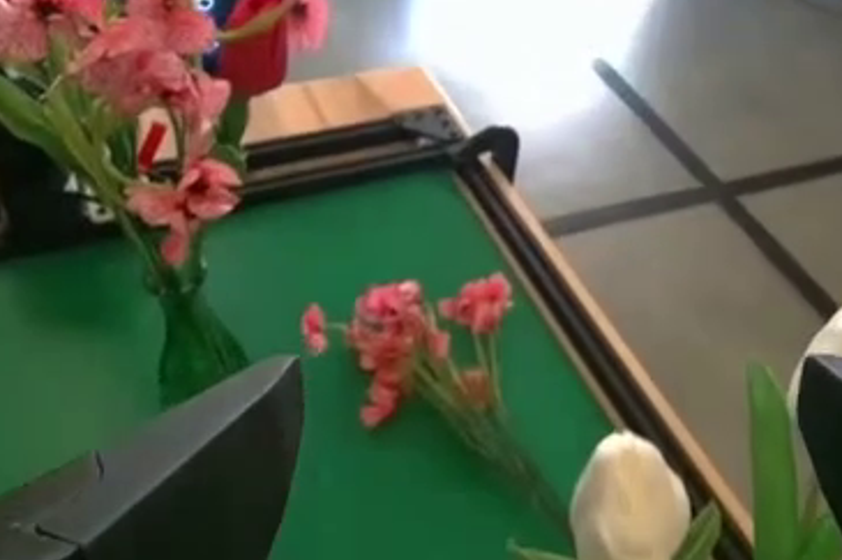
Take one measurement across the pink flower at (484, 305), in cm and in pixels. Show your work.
True span ~ 5.2 cm
Edges: (449, 317), (510, 297)
Span in pixels = sqrt((510 - 449)**2 + (317 - 297)**2) = 64 px
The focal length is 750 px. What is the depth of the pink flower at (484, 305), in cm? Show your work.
Depth = focal length * true span / span in pixels = 750 * 5.2 / 64 = 60.9 cm
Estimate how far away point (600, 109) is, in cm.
238.1
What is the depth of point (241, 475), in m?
0.083
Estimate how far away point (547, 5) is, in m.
2.829
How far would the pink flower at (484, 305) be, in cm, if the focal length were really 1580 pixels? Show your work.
Depth = focal length * true span / span in pixels = 1580 * 5.2 / 64 = 128.4 cm
